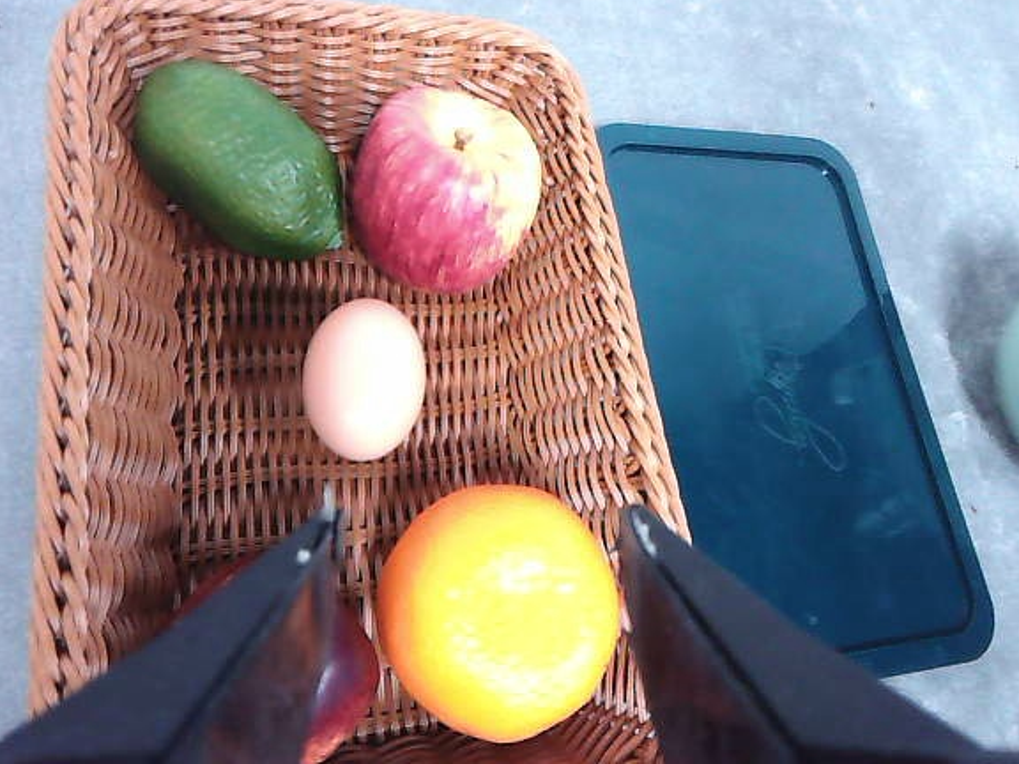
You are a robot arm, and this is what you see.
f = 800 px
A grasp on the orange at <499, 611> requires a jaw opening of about 7.5 centimeters.
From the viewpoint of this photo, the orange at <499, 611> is 23.9 centimeters away.
